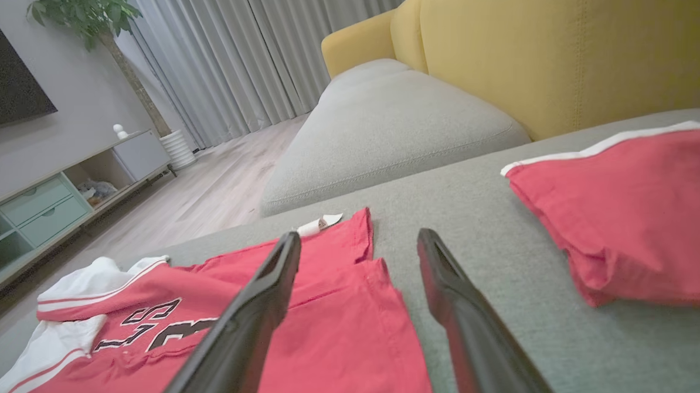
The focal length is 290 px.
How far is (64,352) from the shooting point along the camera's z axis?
0.805ft

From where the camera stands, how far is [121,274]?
13.41 inches

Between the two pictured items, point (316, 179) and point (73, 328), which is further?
point (316, 179)

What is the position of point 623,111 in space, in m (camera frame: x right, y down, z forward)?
(0.406, -0.127, 0.418)

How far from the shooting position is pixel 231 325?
0.067 metres

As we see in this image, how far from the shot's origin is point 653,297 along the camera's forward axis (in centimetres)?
12.3

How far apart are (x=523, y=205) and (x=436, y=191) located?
89mm

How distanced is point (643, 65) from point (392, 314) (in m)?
0.509

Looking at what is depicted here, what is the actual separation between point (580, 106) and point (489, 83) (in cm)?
28.4

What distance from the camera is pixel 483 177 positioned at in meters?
0.306

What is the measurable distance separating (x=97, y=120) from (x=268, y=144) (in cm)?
147.1

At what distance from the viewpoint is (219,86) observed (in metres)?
3.504

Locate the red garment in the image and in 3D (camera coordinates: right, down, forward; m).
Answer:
[636,217], at (0.153, 0.011, 0.146)

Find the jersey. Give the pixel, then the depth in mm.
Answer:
(308, 323), 187 mm

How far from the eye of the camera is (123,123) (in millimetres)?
2786

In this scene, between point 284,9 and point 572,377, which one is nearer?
point 572,377

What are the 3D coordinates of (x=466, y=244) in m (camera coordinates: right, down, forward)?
(0.088, 0.036, 0.215)

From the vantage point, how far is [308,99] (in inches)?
139.72
